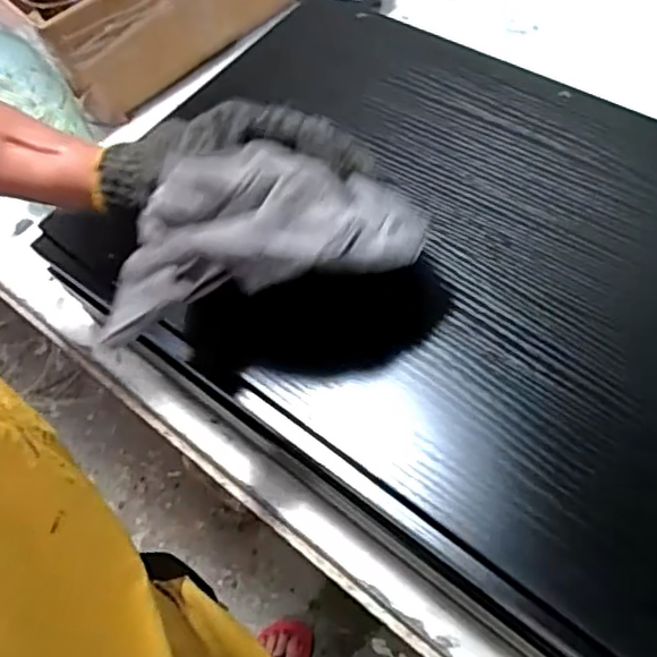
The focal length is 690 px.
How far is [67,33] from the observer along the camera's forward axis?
65.0cm

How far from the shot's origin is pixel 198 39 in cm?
71.2

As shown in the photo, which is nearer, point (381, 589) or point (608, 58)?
point (381, 589)

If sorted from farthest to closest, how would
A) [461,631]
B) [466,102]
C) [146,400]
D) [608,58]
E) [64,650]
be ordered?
[608,58], [146,400], [466,102], [461,631], [64,650]

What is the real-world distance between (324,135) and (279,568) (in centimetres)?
110.1

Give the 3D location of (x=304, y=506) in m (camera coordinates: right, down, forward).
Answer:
(-0.015, 0.121, 0.493)

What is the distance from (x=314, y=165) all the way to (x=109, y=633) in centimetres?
23.6

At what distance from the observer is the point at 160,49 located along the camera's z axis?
70.1cm

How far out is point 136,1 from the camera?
25.49 inches

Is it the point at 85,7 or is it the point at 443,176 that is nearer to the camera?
the point at 443,176

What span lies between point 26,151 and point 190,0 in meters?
0.369

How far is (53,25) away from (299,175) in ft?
1.446

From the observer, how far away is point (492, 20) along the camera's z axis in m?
0.718

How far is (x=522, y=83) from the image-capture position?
48.5 centimetres

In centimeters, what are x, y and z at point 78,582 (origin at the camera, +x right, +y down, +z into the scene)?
(-10.6, 10.7, 31.9)

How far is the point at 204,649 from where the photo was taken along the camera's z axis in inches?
20.76

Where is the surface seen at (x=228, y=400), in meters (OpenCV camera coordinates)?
(-0.060, 0.042, 0.437)

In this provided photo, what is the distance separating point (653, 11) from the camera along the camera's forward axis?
723 millimetres

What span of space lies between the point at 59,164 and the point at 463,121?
0.270 meters

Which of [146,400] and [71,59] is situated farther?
[71,59]

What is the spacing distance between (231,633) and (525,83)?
0.462 metres

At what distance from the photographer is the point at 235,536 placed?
137.7cm

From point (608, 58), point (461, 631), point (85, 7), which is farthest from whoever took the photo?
point (608, 58)
